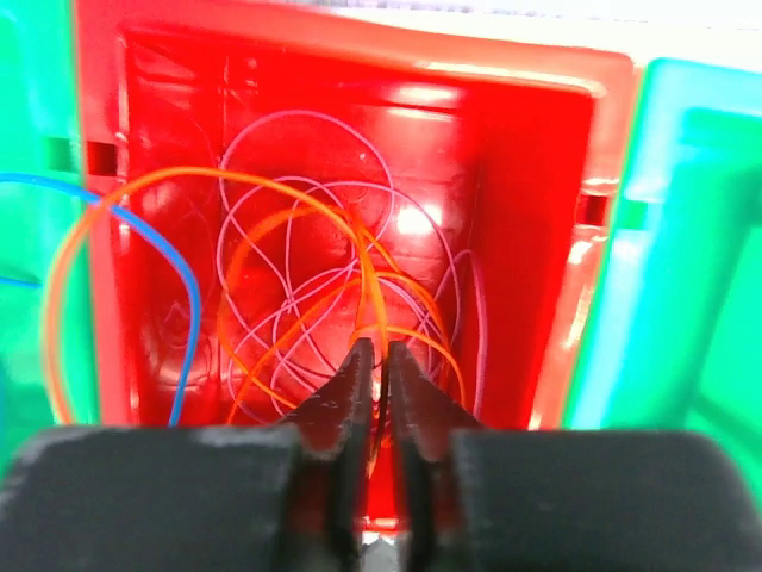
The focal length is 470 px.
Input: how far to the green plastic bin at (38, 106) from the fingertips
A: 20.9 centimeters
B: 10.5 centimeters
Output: B: 10.5 centimeters
